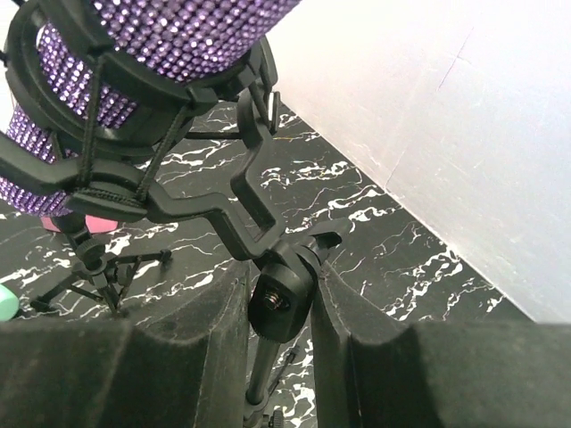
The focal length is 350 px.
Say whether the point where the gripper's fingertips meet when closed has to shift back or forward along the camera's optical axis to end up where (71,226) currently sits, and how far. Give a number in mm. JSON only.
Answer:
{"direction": "forward", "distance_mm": 125}

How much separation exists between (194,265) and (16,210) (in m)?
0.264

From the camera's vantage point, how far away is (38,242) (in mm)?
453

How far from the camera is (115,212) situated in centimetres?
9.8

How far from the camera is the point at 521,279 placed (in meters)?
0.472

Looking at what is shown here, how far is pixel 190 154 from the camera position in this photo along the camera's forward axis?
0.599 m

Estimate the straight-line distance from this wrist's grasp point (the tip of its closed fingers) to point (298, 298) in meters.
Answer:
0.029

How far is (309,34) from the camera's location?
0.614 m

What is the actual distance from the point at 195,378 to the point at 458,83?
1.633 ft

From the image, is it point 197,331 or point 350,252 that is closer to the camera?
point 197,331

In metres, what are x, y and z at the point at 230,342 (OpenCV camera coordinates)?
(-0.012, 0.027, 0.076)

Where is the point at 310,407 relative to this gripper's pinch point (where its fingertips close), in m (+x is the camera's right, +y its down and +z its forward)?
(0.027, 0.183, 0.222)

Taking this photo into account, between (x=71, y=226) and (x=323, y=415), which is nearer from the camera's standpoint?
(x=323, y=415)

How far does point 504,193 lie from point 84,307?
0.540m

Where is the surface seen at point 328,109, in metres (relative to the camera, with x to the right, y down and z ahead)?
(0.079, -0.200, 0.644)

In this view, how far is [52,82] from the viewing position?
0.087m

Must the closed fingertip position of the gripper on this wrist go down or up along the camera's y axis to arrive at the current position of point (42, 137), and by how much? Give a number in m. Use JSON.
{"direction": "up", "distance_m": 0.043}

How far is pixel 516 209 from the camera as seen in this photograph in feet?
1.459

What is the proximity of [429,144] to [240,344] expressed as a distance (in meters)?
0.492

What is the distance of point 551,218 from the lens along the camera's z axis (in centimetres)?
41.6

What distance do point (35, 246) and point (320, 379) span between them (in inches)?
19.12

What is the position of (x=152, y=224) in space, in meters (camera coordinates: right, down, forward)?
(-0.190, 0.009, 0.496)

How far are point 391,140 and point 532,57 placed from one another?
21.6 cm

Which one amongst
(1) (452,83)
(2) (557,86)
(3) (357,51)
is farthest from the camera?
(3) (357,51)

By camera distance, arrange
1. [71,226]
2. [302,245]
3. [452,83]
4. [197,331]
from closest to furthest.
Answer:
[197,331] → [302,245] → [71,226] → [452,83]

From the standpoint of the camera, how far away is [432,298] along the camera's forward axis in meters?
0.478

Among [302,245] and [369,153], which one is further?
[369,153]
